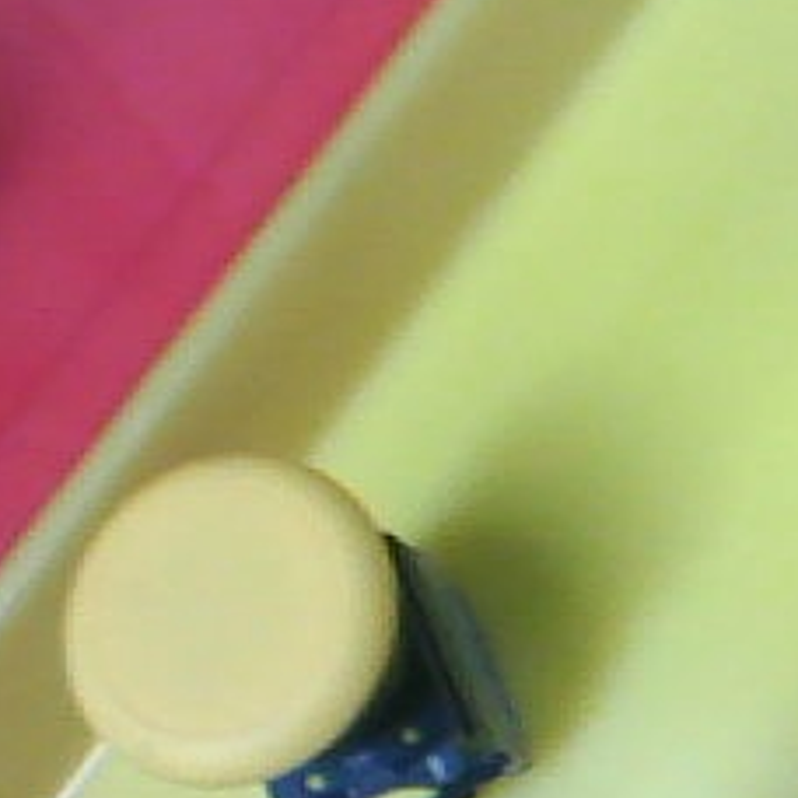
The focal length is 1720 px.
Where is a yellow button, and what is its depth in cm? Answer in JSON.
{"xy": [232, 614], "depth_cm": 19.3}
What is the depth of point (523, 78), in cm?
27.6
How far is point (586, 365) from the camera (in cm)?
27.3
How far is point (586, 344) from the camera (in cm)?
27.4
